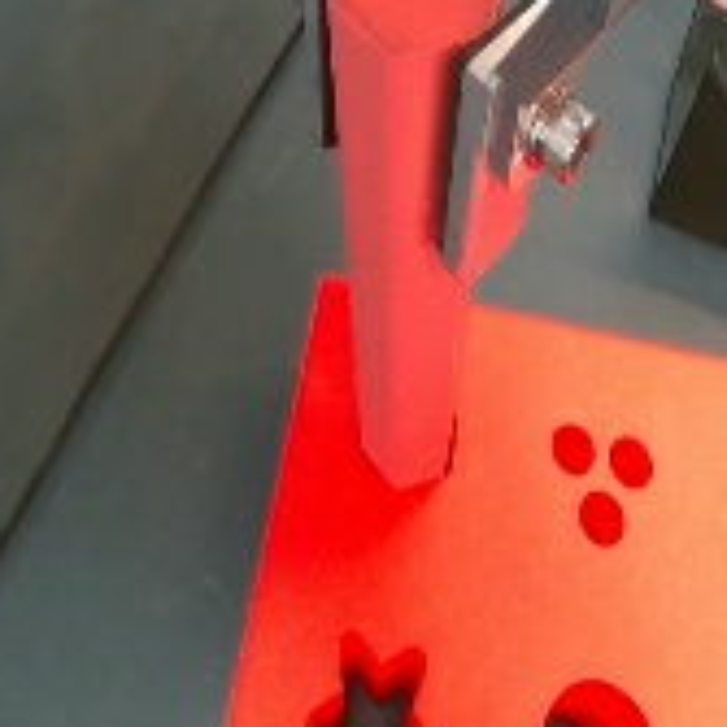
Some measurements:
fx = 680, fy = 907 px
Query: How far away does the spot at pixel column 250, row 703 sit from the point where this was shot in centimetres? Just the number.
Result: 20.8
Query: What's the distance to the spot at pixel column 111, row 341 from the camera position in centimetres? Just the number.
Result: 30.9
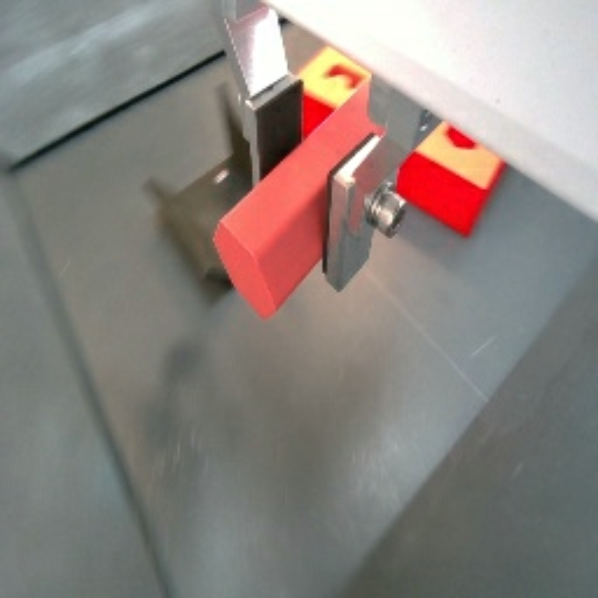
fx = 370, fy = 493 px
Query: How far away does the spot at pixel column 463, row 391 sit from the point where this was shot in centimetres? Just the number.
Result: 29.6
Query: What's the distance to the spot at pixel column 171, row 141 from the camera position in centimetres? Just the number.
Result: 45.8
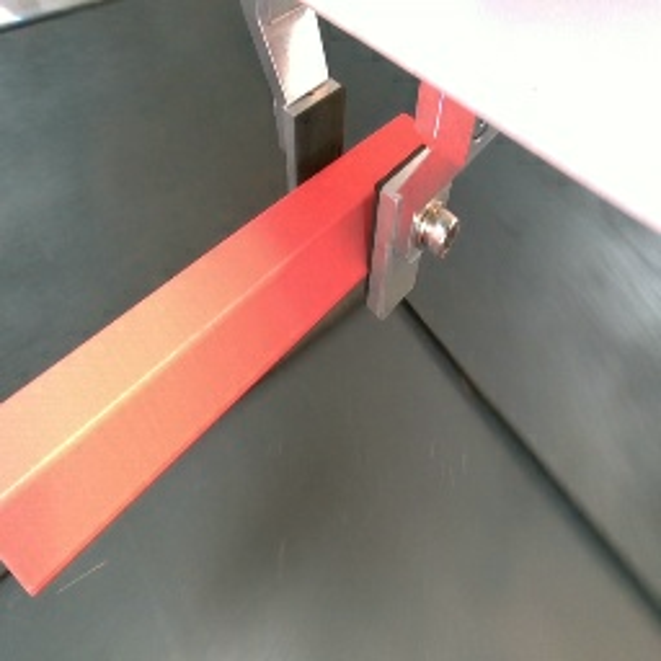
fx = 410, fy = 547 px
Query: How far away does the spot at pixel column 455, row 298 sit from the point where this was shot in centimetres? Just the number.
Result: 32.9
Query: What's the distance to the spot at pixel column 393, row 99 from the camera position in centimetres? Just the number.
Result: 34.8
